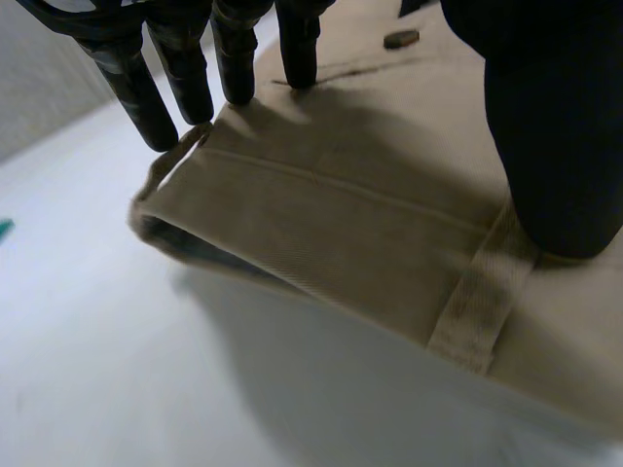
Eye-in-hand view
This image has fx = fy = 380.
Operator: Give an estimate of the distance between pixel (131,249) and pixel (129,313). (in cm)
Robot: 5.5 centimeters
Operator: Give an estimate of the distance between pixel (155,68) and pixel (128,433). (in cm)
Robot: 60.6 centimeters
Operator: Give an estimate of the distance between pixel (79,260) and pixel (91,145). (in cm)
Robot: 24.9 centimeters
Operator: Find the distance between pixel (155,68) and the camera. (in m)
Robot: 0.606 meters
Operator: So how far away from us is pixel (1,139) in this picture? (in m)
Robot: 0.531 meters
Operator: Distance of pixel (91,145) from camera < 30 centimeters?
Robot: No
